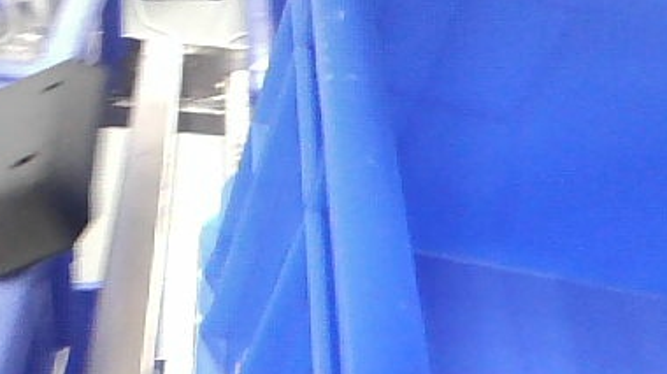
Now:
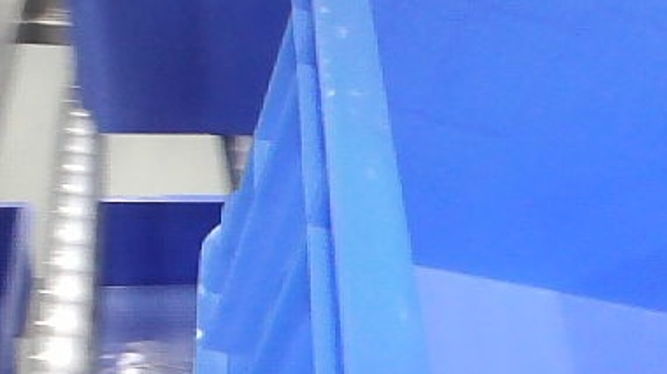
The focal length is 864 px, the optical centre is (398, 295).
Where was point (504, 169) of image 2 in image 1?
[503, 155]
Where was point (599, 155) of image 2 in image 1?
[598, 141]
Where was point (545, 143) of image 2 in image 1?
[543, 129]
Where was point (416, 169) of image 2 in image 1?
[415, 155]
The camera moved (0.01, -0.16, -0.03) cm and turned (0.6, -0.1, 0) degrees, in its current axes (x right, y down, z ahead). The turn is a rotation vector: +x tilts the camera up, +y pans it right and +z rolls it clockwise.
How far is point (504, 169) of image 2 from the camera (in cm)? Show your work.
In image 1: (503, 155)
Lens distortion: small
With the camera's turn undone = (503, 155) rotated by (-0.6, 0.1, 0) degrees = (504, 164)
Shift in y = 164 − 169 = -5 px, too small to triangulate
Estimated depth ≈ 35.0 cm
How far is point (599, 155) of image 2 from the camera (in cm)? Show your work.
In image 1: (598, 141)
Lens distortion: small
With the camera's turn undone = (598, 141) rotated by (-0.6, 0.1, 0) degrees = (599, 150)
Shift in y = 150 − 155 = -5 px, too small to triangulate
Estimated depth ≈ 35.2 cm
